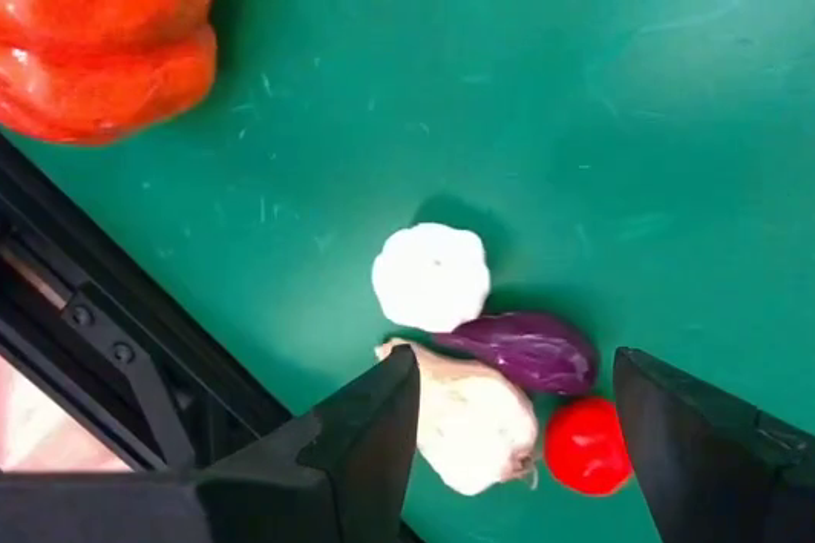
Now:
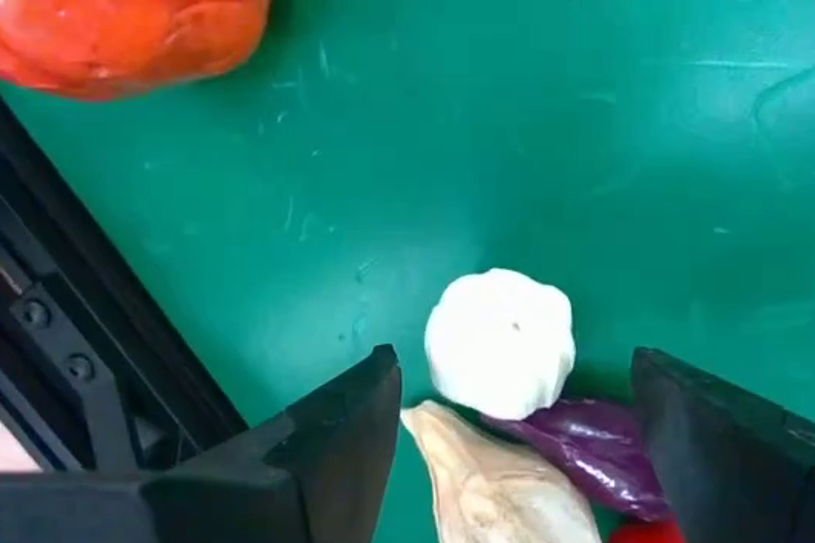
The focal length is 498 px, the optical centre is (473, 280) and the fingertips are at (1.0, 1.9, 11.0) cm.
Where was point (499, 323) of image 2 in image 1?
[427, 263]
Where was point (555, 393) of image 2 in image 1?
[478, 309]
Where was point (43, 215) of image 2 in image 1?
[71, 239]
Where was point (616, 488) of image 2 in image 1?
[537, 374]
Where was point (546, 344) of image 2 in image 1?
[466, 274]
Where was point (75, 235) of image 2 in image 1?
[98, 252]
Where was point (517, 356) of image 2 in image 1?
[444, 285]
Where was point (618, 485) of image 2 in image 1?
[538, 371]
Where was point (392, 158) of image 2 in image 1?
[331, 150]
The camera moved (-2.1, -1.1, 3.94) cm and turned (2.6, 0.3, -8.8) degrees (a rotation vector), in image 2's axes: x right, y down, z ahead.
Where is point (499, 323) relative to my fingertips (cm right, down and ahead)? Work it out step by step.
Same point in image 1: (427, 263)
Lens distortion: small
With the camera's turn undone = (427, 263) rotated by (-2.6, -0.3, 8.8) degrees = (426, 278)
Shift in x = 426 - 499 = -73 px
Pixels from centre = 426 - 473 = -47 px
Depth = (focal length × move right - pixels from centre × move ahead) / shift = (498 × (-2.1) - (-47) × 3.94) / (-73) = (-1045.8 - (-185.18)) / (-73) = -860.62 / (-73) = 11.8 cm
Right of the camera = (x - centre x) × depth / focal length = (499 - 473) × 11.8 / 498 = 0.6 cm
Down from the camera = (y - centre y) × depth / focal length = (323 - 280) × 11.8 / 498 = 1.0 cm
Offset = (right, down, depth) - fingertips = (0.6, 1.0, 11.8) - (1.0, 1.9, 11.0) = (-0.4, -0.9, 0.8) cm
Would closing now pinch that exact spot? maybe
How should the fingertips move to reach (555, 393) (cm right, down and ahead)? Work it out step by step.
Same point in image 1: (478, 309)
Lens distortion: small
With the camera's turn undone = (478, 309) rotated by (-2.6, -0.3, 8.8) degrees = (469, 332)
Shift in x = 469 - 555 = -86 px
Pixels from centre = 469 - 473 = -4 px
Depth = (focal length × move right - pixels from centre × move ahead) / shift = (498 × (-2.1) - (-4) × 3.94) / (-86) = (-1045.8 - (-15.76)) / (-86) = -1030.04 / (-86) = 12.0 cm
Right of the camera = (x - centre x) × depth / focal length = (555 - 473) × 12.0 / 498 = 2.0 cm
Down from the camera = (y - centre y) × depth / focal length = (393 - 280) × 12.0 / 498 = 2.7 cm
Offset = (right, down, depth) - fingertips = (2.0, 2.7, 12.0) - (1.0, 1.9, 11.0) = (1.0, 0.8, 1.0) cm
Would closing now pinch that exact spot? maybe
